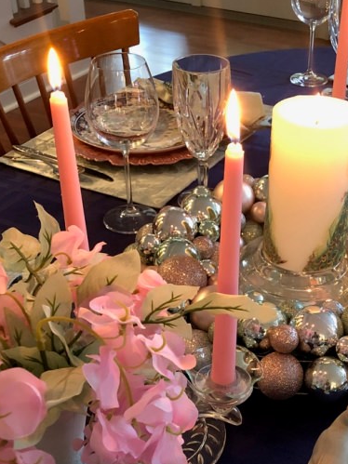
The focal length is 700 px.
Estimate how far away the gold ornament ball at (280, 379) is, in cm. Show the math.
Opposite edges: (279, 353), (279, 400)
Real size: about 4.4 cm
Size in the image = 400 - 353 = 47 px
Distance = focal length * real size / size in the image = 700 * 4.4 / 47 = 65.5 cm
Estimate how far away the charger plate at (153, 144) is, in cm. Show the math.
Opposite edges: (73, 131), (179, 129)
Real size: about 17.0 cm
Size in the image = sqrt((179 - 73)^2 + (131 - 129)^2) = 106 px
Distance = focal length * real size / size in the image = 700 * 17.0 / 106 = 112.3 cm
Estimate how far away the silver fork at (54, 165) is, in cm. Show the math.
Opposite edges: (13, 150), (112, 181)
Real size: about 16.2 cm
Size in the image = sqrt((112 - 13)^2 + (181 - 150)^2) = 104 px
Distance = focal length * real size / size in the image = 700 * 16.2 / 104 = 109.0 cm
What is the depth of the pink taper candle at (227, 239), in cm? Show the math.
Opposite edges: (234, 90), (221, 386)
Real size: about 21.0 cm
Size in the image = sqrt((234 - 221)^2 + (386 - 90)^2) = 296 px
Distance = focal length * real size / size in the image = 700 * 21.0 / 296 = 49.7 cm
